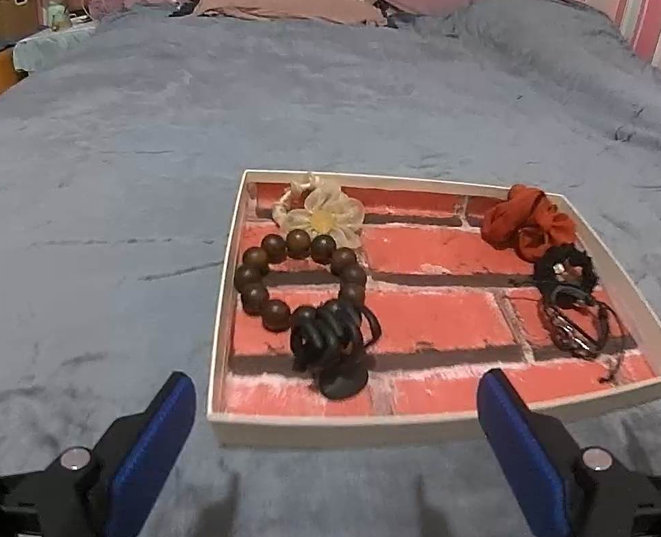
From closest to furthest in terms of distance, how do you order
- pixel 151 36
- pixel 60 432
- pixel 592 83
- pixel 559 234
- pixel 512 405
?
pixel 512 405 < pixel 60 432 < pixel 559 234 < pixel 592 83 < pixel 151 36

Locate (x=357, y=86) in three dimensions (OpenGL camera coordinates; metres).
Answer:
(0.047, 0.317, -0.681)

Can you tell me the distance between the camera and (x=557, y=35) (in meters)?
1.065

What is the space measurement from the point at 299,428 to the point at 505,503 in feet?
0.400

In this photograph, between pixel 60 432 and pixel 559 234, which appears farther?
pixel 559 234

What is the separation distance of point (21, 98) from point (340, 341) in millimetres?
757

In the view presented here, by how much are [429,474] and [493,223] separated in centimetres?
23.4

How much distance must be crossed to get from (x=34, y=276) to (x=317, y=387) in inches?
9.40

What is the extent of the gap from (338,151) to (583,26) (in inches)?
54.99

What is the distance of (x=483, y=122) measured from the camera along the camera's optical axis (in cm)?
62.6

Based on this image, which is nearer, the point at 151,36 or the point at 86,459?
the point at 86,459

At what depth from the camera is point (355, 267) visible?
0.301 m

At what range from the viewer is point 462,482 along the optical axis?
0.653 feet

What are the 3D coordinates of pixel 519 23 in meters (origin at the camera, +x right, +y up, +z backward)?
(0.644, 0.831, -1.145)

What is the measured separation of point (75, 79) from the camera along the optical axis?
2.084 feet

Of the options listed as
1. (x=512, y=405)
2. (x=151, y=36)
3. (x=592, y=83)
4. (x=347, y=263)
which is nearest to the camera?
(x=512, y=405)

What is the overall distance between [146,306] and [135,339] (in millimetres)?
29

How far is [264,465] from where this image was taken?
19.9 cm

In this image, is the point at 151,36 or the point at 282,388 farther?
the point at 151,36

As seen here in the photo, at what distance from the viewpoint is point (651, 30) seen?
3.457 feet

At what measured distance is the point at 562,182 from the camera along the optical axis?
504 mm

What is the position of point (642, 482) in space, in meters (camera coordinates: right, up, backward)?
(0.063, -0.044, -0.059)

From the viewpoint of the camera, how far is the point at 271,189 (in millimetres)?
369
